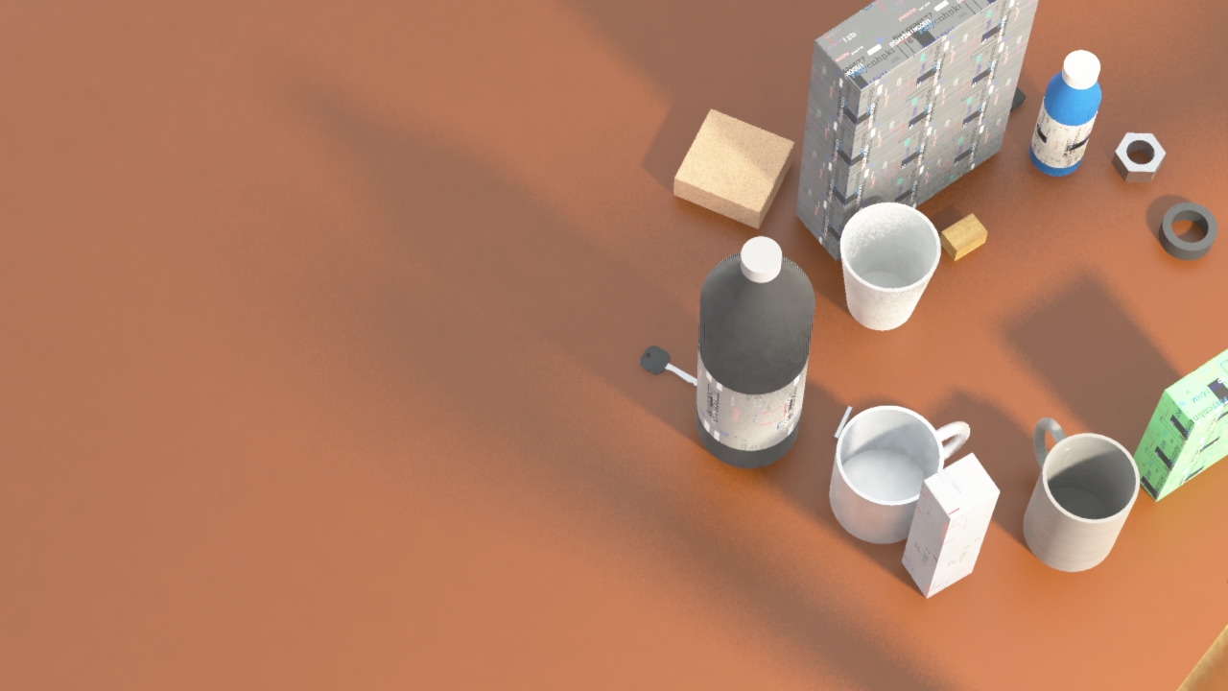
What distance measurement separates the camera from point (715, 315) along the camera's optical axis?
183.6 centimetres

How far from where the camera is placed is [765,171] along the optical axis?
212.9 cm

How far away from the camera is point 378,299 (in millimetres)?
2119

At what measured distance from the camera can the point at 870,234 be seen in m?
2.067

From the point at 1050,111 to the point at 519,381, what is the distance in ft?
1.673

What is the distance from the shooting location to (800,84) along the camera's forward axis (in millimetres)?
2202

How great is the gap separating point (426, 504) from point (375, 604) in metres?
0.096

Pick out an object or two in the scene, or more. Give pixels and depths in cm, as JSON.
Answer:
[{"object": "box", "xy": [906, 104], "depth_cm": 194.2}, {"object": "bottle", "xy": [753, 355], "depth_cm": 183.9}]

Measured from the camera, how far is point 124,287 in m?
2.128

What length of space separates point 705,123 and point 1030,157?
29.3 centimetres

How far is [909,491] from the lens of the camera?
2.031 m

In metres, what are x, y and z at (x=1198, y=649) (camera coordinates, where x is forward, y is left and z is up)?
(1.973, -0.475, -0.247)

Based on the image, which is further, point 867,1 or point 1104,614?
point 867,1

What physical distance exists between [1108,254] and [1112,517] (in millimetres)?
313

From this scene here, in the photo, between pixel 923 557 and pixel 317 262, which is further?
pixel 317 262

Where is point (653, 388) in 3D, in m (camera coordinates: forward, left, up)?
(2.079, -0.034, -0.037)

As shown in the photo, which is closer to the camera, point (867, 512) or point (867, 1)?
point (867, 512)

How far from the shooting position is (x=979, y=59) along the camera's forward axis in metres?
1.967
